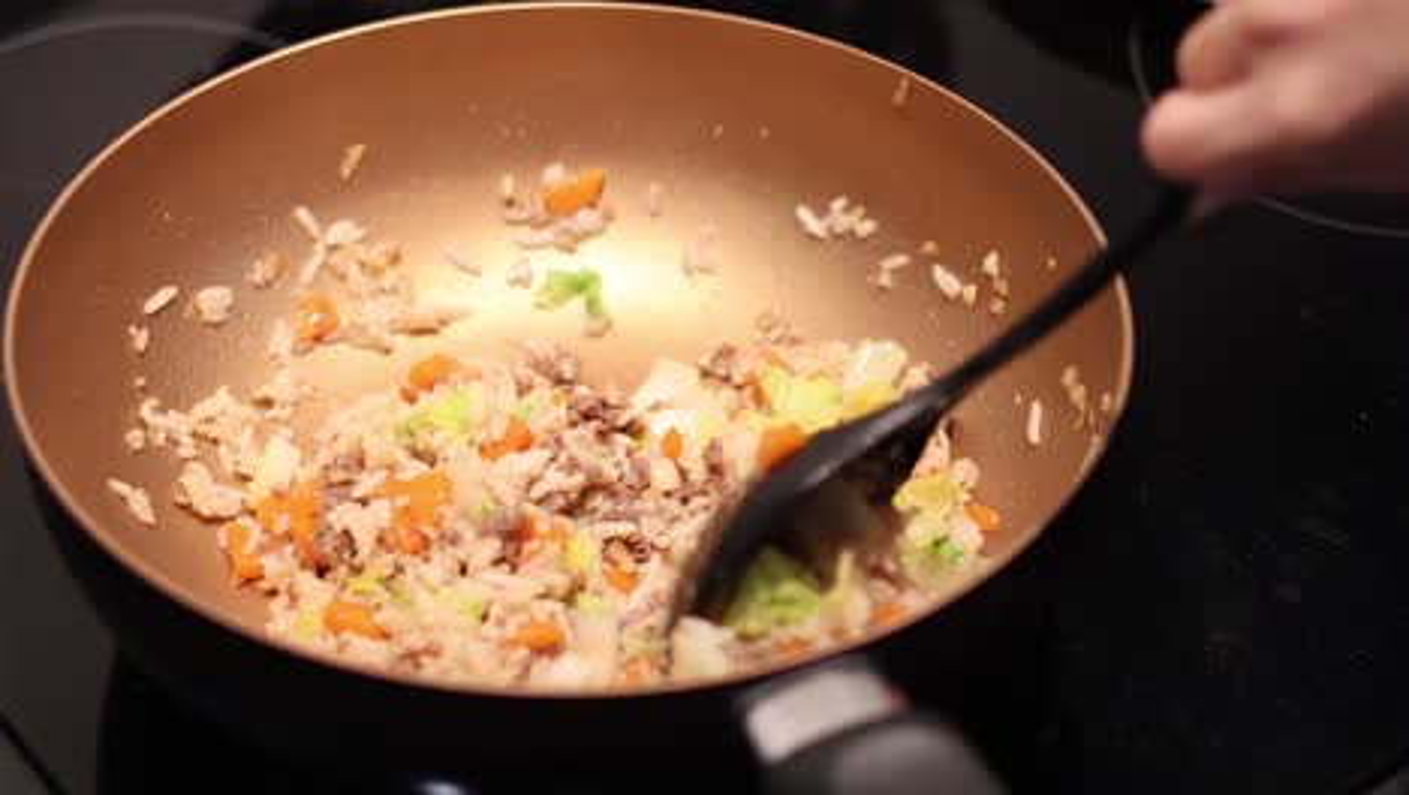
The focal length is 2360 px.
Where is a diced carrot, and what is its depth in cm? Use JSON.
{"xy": [293, 516], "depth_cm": 57.6}
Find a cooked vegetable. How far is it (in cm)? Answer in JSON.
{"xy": [772, 594], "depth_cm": 50.7}
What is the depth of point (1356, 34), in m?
0.431
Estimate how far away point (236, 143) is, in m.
0.618
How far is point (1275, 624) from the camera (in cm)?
57.0
